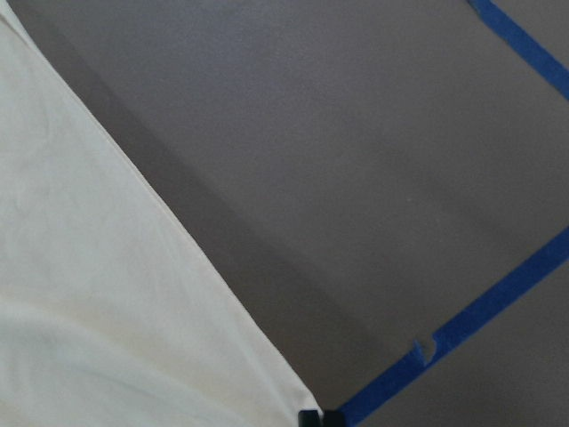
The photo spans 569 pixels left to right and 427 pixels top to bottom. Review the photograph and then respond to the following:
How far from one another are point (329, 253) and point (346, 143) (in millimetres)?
53

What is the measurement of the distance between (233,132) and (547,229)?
0.151m

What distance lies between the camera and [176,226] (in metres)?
0.207

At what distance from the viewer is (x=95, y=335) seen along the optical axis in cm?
19.8

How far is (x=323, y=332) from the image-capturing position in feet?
0.611

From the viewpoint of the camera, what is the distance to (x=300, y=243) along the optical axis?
195 millimetres

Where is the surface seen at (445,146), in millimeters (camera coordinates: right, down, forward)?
(74, -30, 190)

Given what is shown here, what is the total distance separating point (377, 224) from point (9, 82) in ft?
0.753

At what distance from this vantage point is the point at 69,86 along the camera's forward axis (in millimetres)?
235

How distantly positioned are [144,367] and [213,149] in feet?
0.360

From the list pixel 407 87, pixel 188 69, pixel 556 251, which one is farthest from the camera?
pixel 188 69

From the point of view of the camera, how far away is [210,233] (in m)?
0.204

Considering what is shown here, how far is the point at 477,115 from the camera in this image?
0.621 feet

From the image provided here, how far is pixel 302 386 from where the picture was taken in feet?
0.544

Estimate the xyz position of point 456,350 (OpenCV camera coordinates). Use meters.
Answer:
(0.073, 0.059, 0.175)

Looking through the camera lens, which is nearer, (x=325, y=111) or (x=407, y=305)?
(x=407, y=305)

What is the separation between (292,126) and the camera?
0.206 metres

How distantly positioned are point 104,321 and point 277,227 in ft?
0.316

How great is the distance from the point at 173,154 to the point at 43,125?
0.274 feet

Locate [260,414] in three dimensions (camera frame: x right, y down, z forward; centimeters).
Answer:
(-1.1, 8.3, 16.9)

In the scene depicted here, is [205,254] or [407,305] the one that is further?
[205,254]

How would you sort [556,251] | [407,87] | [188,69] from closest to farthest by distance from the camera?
[556,251] < [407,87] < [188,69]

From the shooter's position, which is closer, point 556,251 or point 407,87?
point 556,251
